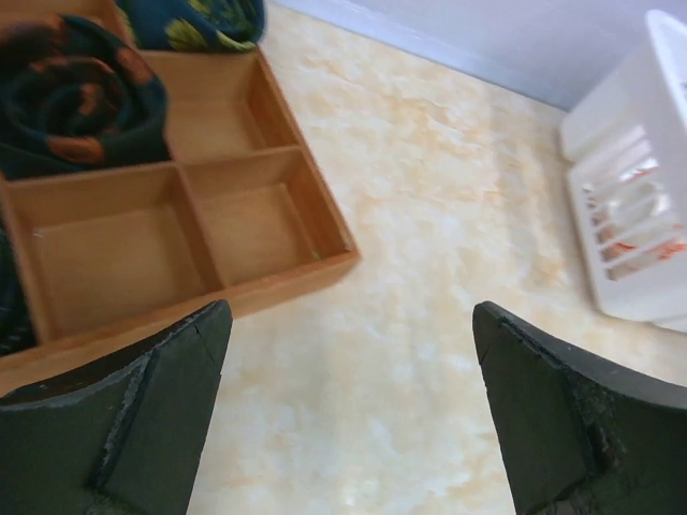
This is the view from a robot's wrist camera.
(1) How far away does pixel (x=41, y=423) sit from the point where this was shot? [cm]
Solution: It's roughly 6.1 cm from the lens.
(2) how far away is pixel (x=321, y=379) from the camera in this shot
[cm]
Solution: 27.5 cm from the camera.
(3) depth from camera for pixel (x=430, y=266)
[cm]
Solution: About 35.1 cm.
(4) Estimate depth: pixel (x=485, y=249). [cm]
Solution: It's roughly 38.6 cm from the lens.
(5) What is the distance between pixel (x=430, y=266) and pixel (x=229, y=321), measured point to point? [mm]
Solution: Estimated: 229 mm.
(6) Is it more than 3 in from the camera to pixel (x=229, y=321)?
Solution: yes
